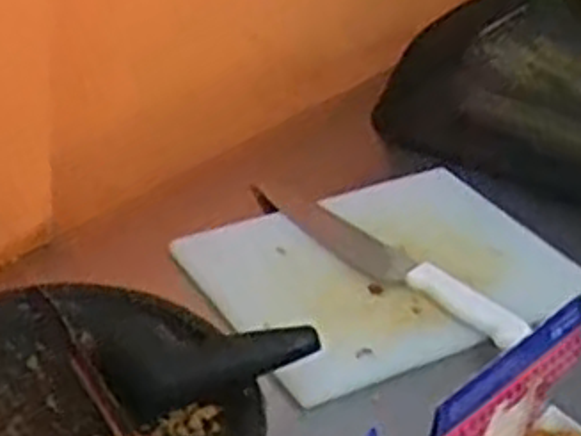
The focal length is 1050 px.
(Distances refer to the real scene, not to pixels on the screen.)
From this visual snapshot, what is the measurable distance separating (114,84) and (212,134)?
13.1 cm

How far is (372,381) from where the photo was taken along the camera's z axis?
0.90m

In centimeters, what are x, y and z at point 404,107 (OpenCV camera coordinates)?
(14.4, -14.0, 133.8)

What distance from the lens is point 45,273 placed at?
3.848ft

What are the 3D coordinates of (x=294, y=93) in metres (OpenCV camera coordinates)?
(0.004, -0.149, 1.257)

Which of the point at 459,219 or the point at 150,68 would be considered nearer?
the point at 459,219

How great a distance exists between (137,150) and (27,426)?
1.781ft

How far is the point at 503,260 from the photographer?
1.08 m

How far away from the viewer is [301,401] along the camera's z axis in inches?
34.77

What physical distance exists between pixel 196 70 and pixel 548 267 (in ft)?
1.54

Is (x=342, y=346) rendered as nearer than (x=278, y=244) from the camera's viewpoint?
Yes

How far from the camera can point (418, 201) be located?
1.14 meters

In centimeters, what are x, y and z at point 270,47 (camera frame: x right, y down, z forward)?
(-2.3, -20.2, 124.2)

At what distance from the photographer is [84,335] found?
84.1 cm

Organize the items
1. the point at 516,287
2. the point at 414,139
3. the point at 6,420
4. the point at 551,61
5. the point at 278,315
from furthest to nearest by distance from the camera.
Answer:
1. the point at 414,139
2. the point at 551,61
3. the point at 516,287
4. the point at 278,315
5. the point at 6,420

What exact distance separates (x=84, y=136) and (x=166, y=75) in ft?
0.40

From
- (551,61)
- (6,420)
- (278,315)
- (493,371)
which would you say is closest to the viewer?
(493,371)

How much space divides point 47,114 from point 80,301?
0.17 metres

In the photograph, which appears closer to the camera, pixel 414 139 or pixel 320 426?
pixel 320 426

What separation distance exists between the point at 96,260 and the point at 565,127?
567 millimetres

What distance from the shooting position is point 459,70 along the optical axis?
129.4 cm

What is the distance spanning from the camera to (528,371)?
29.01 inches

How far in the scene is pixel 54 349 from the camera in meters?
0.83
